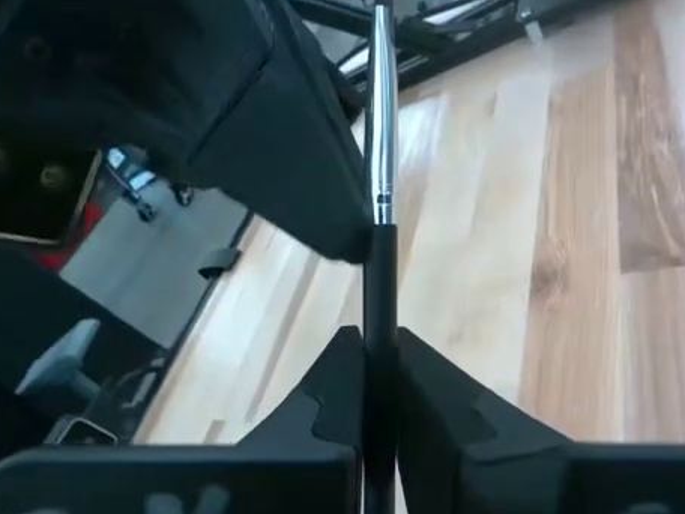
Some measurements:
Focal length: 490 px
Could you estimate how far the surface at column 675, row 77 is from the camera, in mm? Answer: 302 mm.
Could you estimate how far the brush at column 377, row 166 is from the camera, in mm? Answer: 97 mm.
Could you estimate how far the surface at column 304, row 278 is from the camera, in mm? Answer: 400 mm.
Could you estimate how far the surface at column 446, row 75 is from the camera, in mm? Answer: 483 mm.
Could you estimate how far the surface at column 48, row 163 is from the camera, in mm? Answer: 141 mm.
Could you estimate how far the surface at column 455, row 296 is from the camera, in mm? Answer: 291 mm.
